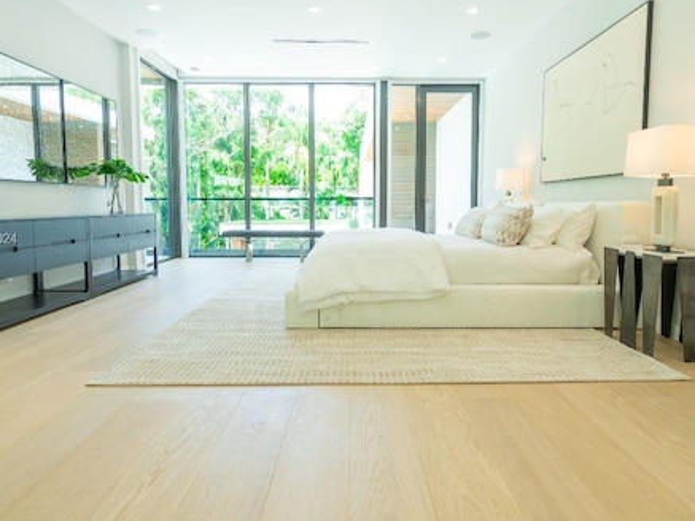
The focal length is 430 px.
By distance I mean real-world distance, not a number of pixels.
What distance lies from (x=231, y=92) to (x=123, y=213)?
2792mm

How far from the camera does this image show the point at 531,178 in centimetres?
491

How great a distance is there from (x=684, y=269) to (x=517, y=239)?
3.47 ft

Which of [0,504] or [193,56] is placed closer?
[0,504]

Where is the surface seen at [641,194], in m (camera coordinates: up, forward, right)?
(0.46, 3.06, 2.02)

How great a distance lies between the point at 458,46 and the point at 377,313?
3.77 metres

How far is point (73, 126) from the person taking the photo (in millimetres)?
3979

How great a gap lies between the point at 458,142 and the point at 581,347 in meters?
4.79

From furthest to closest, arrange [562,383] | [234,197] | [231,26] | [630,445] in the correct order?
[234,197], [231,26], [562,383], [630,445]

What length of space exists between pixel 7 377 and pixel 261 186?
4.76 m

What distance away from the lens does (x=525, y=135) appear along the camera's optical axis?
16.5 ft

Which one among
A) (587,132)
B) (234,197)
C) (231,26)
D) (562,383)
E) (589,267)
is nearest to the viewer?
(562,383)

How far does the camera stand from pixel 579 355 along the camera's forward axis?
2446mm

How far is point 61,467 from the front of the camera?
1363 mm

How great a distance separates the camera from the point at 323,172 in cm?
658

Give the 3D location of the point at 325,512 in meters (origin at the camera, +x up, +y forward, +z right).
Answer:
(-0.67, 1.20, -0.06)

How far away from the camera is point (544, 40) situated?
4.46 metres

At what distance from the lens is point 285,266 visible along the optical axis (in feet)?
18.6

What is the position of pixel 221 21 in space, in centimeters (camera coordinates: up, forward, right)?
(245, 426, -129)

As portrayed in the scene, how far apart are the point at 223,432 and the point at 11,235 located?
7.60 ft

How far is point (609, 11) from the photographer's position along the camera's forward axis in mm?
3349

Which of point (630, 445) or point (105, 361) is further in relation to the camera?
point (105, 361)

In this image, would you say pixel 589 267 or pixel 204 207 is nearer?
pixel 589 267
